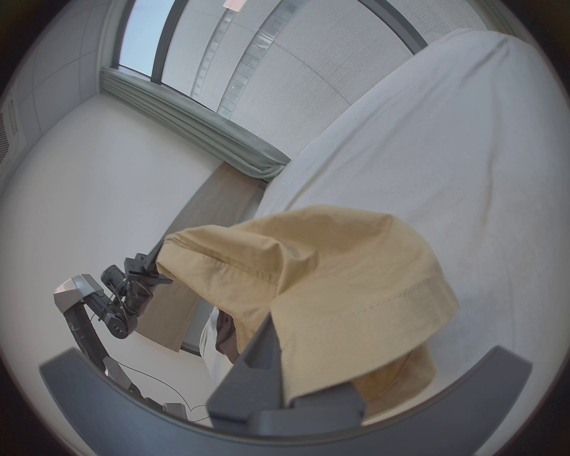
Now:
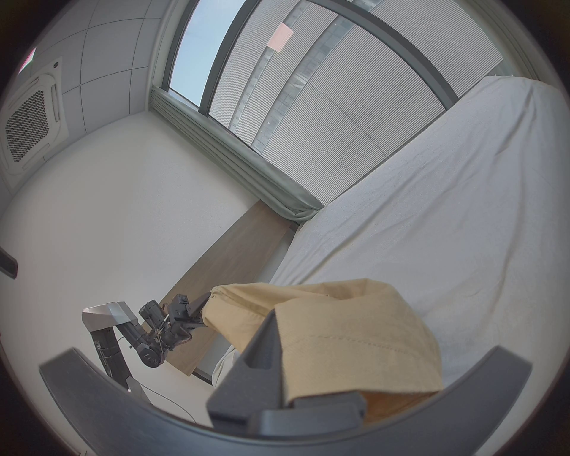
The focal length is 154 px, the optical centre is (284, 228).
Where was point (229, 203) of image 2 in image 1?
[192, 170]
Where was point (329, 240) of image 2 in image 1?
[294, 187]
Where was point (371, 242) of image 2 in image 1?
[333, 176]
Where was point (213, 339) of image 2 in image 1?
[195, 308]
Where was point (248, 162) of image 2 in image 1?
[207, 123]
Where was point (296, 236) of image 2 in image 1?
[265, 194]
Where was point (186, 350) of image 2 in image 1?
[169, 326]
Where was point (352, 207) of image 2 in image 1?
[317, 152]
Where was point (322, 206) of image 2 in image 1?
[289, 159]
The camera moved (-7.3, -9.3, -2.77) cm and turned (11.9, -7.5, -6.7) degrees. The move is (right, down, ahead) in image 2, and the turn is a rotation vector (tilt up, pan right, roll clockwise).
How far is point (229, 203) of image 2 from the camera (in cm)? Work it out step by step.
In image 1: (192, 170)
Lens distortion: too large to triangulate
Depth by eye ≈ 132.9 cm
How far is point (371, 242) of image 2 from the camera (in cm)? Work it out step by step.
In image 1: (333, 176)
Lens distortion: too large to triangulate
Depth by eye ≈ 48.4 cm
